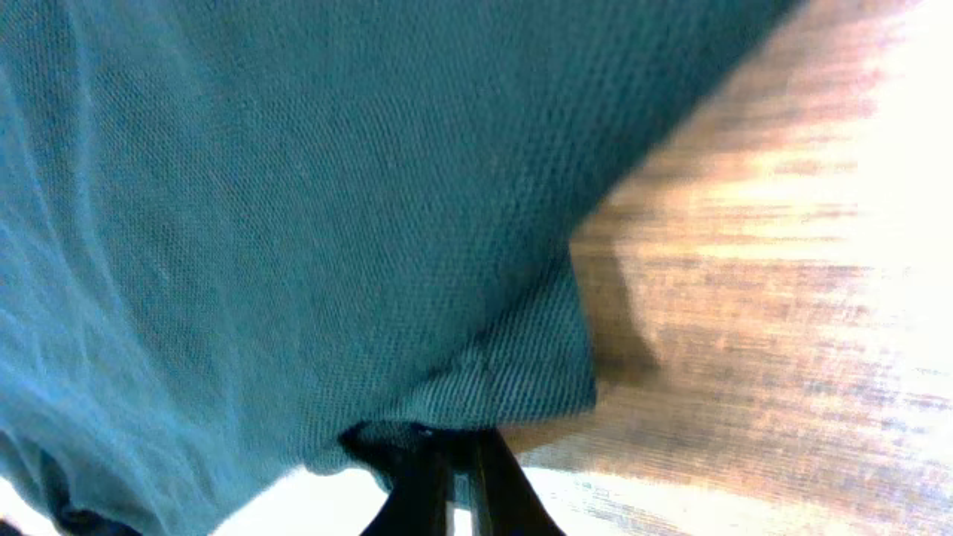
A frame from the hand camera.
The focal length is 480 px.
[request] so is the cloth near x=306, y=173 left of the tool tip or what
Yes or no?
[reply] yes
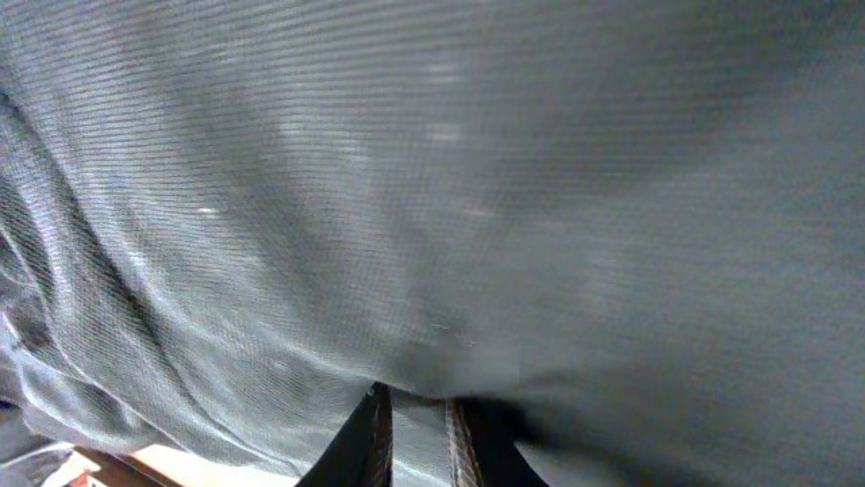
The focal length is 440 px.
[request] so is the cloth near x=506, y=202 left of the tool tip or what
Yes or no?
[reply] no
